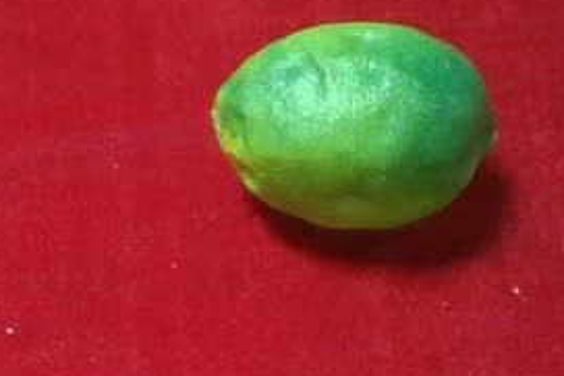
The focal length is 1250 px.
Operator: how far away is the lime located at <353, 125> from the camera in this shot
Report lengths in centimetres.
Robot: 35.7
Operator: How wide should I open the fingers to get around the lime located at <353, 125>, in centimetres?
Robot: 8.3
